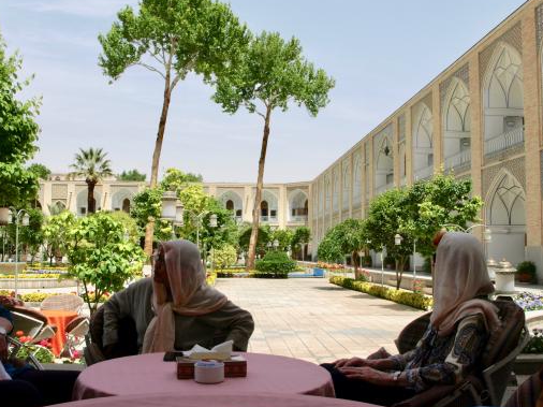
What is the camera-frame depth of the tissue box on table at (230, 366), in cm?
204.9
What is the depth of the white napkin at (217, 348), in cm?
210.7
